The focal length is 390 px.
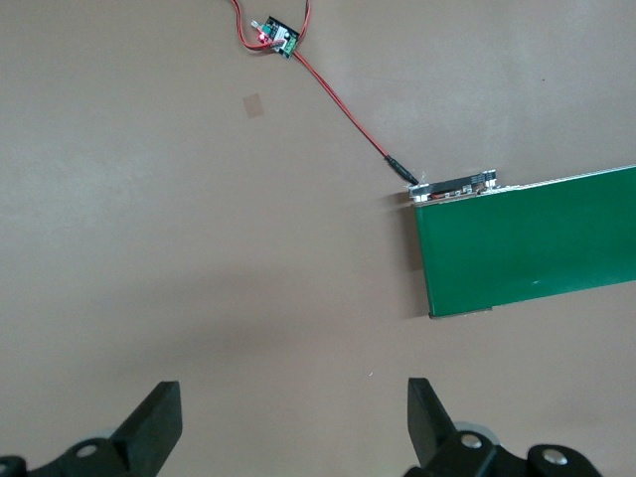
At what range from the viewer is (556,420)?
0.607 meters

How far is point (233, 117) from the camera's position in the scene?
545 mm

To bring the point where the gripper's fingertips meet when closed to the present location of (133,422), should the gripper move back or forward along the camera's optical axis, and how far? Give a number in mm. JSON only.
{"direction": "back", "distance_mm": 47}

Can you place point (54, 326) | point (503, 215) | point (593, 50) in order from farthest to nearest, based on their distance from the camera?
1. point (54, 326)
2. point (593, 50)
3. point (503, 215)

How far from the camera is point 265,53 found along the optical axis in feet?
1.737

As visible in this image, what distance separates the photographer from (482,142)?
21.35 inches

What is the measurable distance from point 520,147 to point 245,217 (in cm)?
40.5

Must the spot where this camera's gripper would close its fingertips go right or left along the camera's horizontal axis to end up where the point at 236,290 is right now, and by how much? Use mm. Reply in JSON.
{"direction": "left", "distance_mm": 119}

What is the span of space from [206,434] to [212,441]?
0.051ft

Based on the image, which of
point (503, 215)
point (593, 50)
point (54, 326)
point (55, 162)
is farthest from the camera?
point (54, 326)

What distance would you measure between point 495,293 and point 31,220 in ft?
2.215

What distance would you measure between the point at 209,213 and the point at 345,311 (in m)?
0.251

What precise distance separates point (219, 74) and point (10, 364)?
56.1cm

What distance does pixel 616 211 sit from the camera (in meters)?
0.484

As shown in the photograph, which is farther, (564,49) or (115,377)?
(115,377)

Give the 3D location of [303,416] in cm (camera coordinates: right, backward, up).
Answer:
(-2.8, -61.5, -27.9)

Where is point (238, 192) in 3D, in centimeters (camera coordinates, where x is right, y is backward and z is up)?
(-12.0, -56.1, 7.4)

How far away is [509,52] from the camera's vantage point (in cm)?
52.3

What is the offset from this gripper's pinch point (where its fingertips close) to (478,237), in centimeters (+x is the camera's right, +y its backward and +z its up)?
(21.3, -32.9, 7.0)

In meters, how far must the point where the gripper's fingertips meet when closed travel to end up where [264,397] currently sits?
0.489

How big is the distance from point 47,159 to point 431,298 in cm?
58.4

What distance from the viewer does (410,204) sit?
558 millimetres

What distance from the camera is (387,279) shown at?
1.893 feet

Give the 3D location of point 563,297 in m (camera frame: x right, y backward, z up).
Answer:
(0.366, -0.576, -0.083)

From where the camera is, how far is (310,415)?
0.615 meters

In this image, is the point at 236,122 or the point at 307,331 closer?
the point at 236,122
